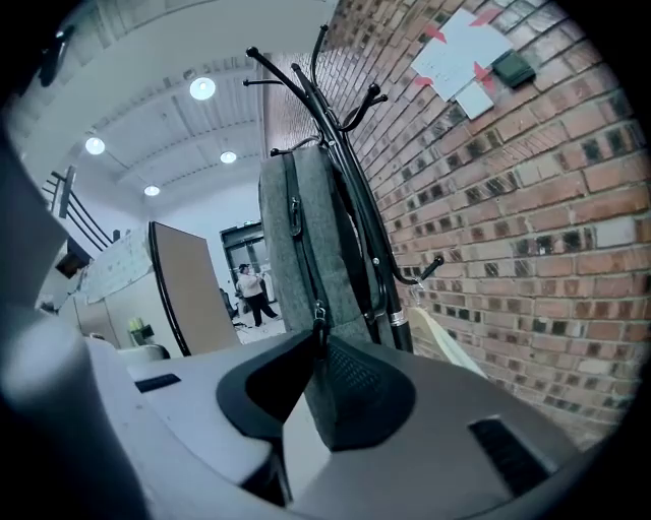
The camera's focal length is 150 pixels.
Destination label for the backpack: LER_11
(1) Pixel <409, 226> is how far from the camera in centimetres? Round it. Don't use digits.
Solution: sixty-two centimetres
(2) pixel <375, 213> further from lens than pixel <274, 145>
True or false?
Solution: false
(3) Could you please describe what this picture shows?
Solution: The picture shows a wide-angle indoor view of a backpack hanging on a stand next to a brick wall, with parts of a gripper in the foreground, a partition to the left and a person in the background.
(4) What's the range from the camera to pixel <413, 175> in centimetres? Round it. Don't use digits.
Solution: fifty-one centimetres
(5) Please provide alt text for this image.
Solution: A backpack hangs from a coat rack beside a brick wall in an indoor workspace, viewed through a wide-angle lens.
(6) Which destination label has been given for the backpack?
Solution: The destination label given for the backpack is LER_11.
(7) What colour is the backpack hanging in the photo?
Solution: The backpack is grey.
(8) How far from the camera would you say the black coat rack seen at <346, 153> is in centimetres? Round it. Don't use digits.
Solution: twenty-seven centimetres
